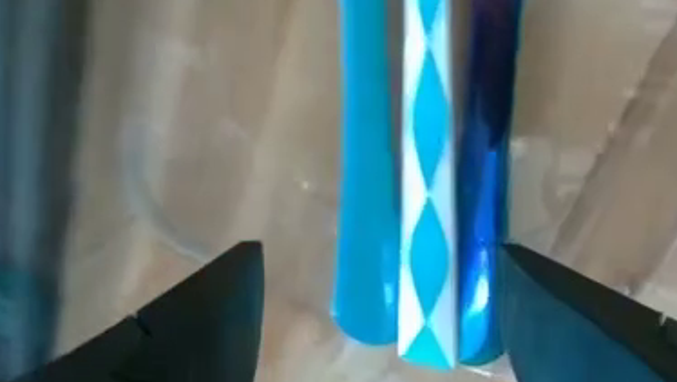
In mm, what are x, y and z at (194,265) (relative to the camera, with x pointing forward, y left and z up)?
(182, 45, -23)

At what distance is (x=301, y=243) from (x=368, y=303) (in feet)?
0.090

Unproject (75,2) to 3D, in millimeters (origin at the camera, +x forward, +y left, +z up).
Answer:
(150, 69, 49)

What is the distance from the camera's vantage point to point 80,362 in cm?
6.4

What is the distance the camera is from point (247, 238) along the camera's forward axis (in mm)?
173

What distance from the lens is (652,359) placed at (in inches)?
2.59

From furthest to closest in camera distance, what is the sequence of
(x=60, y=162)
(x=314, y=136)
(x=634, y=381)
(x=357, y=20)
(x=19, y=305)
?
(x=19, y=305) → (x=60, y=162) → (x=314, y=136) → (x=357, y=20) → (x=634, y=381)

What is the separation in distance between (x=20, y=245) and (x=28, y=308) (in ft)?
0.084

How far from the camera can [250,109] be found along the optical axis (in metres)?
0.154

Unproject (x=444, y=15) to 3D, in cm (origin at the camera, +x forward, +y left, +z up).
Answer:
(11.7, -2.1, 3.6)

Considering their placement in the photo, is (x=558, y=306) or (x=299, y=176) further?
(x=299, y=176)

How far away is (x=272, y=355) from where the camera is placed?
19.2cm

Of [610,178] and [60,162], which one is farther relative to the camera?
[60,162]

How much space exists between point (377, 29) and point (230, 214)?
74mm

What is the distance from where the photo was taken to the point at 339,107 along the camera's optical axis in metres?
0.148

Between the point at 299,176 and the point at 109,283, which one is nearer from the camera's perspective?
the point at 299,176

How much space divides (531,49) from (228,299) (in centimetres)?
9.1

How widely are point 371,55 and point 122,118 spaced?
0.079 metres

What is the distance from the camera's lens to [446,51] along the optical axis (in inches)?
4.75

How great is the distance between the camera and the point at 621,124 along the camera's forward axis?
136 mm

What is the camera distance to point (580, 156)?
14.2 centimetres

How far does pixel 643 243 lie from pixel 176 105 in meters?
0.127

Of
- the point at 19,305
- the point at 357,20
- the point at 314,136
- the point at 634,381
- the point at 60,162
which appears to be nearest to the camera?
the point at 634,381
